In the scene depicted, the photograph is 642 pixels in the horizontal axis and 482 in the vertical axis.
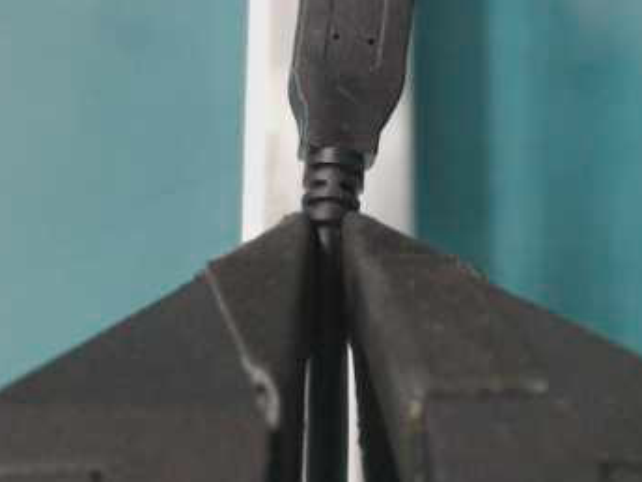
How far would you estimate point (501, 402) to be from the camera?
8.3 centimetres

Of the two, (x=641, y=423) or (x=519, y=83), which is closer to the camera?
(x=641, y=423)

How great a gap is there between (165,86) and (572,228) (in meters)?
0.087

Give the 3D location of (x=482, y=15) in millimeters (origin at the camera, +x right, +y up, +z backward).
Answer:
(34, 47, -254)

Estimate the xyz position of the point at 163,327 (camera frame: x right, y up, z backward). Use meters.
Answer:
(-0.013, -0.007, -0.099)

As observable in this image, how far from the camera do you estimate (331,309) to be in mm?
153

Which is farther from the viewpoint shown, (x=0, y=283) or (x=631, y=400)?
(x=0, y=283)

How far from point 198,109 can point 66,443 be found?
17.4cm

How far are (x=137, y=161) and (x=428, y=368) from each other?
159 millimetres

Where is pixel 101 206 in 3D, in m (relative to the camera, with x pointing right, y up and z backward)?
(-0.043, 0.007, -0.237)

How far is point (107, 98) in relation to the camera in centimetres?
24.4

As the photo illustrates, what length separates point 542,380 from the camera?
87 mm

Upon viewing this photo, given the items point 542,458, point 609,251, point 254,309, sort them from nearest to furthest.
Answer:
point 542,458 → point 254,309 → point 609,251

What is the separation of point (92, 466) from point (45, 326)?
0.161m

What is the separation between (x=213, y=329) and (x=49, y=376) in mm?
17

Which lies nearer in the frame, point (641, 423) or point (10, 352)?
point (641, 423)

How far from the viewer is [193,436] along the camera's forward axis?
76mm

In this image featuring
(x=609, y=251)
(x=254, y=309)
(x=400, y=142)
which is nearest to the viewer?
(x=254, y=309)

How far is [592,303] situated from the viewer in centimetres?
23.8

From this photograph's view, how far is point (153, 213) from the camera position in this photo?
0.237 meters

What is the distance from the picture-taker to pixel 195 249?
0.774ft

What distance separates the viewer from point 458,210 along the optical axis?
0.795 ft

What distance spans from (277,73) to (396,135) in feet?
0.080
